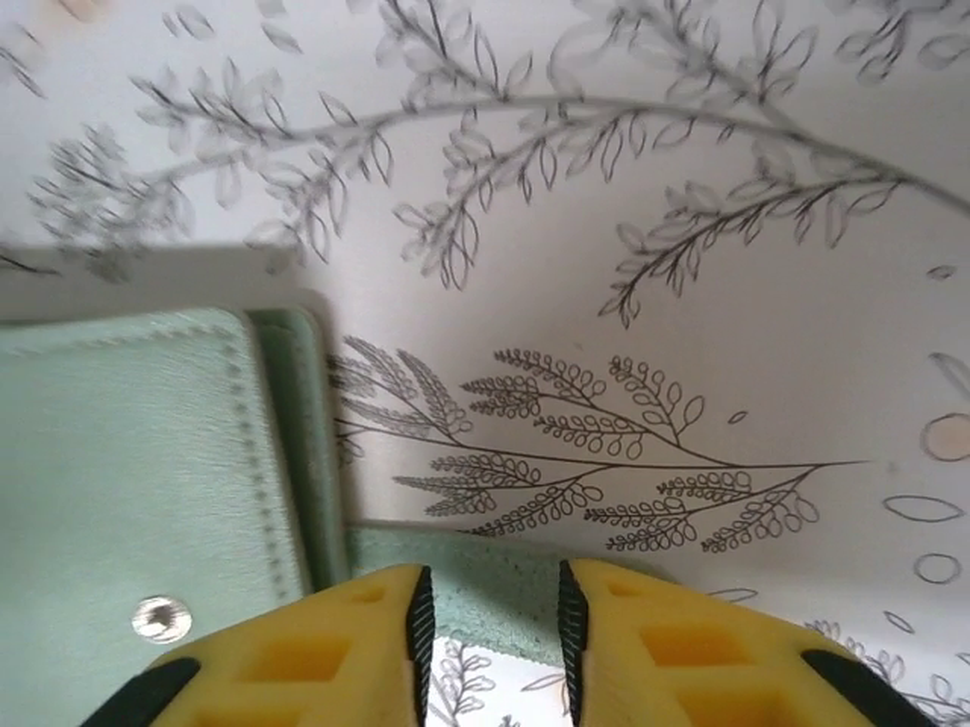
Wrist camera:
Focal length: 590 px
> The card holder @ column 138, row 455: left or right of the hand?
left
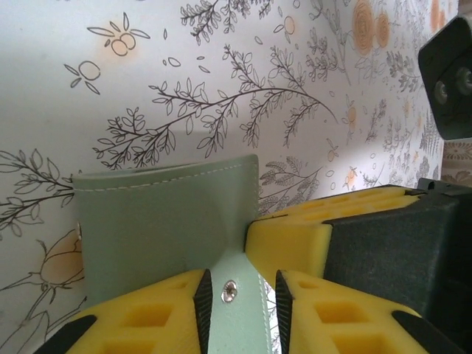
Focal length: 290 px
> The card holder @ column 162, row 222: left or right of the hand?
left
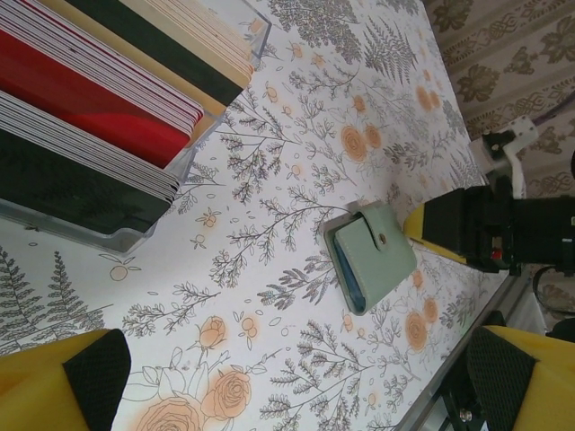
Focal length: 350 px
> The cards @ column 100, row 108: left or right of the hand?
left
